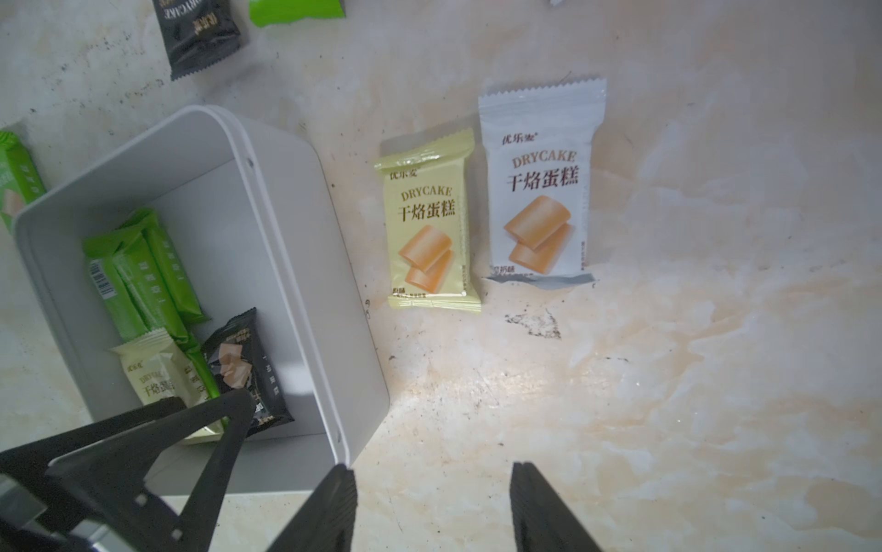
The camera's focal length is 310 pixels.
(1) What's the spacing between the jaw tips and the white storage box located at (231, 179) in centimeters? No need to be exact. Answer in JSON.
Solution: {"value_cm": 21}
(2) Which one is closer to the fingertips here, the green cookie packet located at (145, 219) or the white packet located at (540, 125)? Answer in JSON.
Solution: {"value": "white packet"}
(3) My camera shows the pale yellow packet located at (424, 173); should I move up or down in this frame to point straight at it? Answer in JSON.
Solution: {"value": "up"}
